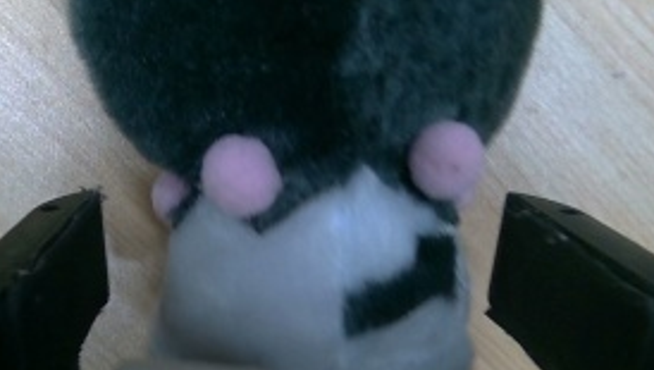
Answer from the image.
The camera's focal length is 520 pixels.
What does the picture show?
A dark and light grey plush toy with pink pom-poms lies on a pale wooden surface between two black gripper fingers.
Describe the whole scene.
A soft toy with a very dark upper part and a light grey lower part lies on a light wood-look surface. It has round pink bobbles and a dark stripe on the grey part. Black gripper fingers reach in from the left and right edges.
Let me know the depth of the spot at (x=146, y=134).
2.4 in
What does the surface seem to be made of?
Light wood
